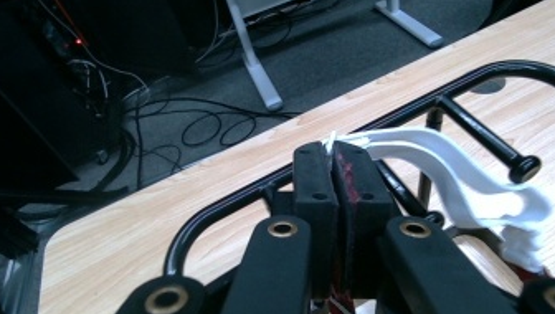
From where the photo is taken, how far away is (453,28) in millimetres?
1563

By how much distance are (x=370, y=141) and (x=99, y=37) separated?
1.89 m

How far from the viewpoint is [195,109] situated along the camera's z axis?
161.4cm

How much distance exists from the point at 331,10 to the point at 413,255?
6.703 feet

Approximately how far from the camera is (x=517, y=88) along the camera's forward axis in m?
0.40

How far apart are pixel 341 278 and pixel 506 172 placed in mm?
322

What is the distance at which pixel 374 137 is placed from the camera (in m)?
0.13

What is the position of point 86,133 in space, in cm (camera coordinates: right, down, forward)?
(-74.5, -9.4, 143.0)

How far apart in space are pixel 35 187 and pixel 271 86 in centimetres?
93.5

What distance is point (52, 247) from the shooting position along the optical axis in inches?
16.55

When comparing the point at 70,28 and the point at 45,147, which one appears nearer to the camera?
the point at 45,147

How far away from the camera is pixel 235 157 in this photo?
1.442 feet

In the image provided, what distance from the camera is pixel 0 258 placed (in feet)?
4.19

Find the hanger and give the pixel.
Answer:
(473,177)

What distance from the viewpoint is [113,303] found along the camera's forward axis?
0.35m

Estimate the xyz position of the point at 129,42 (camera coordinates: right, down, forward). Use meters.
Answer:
(-0.664, -0.518, 1.632)

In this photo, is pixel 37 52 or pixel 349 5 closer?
pixel 37 52
